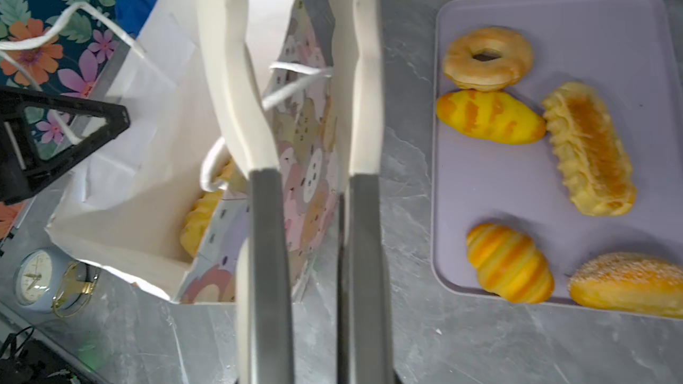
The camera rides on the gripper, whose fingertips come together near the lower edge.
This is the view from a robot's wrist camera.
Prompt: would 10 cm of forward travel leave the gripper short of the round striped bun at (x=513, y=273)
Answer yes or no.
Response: Yes

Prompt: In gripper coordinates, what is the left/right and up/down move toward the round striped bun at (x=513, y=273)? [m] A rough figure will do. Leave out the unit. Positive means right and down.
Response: [0.20, 0.15]

